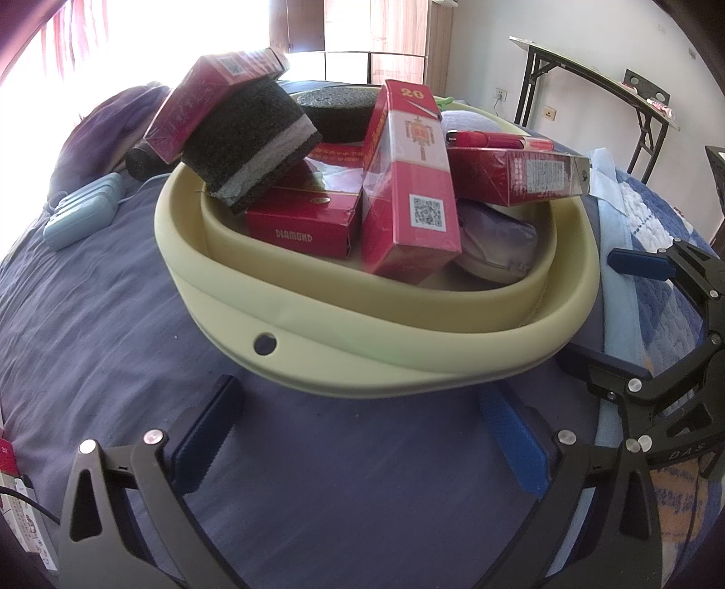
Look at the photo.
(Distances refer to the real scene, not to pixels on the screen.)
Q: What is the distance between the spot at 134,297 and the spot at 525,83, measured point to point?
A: 172.8 cm.
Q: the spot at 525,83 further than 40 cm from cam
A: Yep.
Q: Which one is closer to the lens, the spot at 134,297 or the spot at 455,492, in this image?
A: The spot at 455,492.
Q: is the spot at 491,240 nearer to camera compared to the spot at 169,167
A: Yep.
